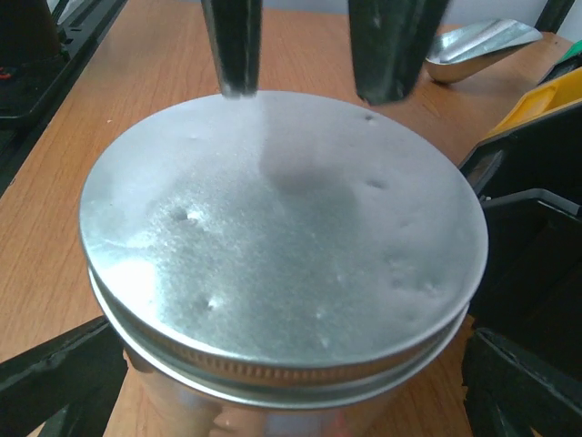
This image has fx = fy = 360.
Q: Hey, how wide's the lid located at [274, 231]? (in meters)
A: 0.075
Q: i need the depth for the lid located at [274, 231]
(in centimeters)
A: 6.5
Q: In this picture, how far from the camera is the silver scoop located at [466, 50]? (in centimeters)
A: 37.7
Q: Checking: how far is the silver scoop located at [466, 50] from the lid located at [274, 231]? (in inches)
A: 16.0
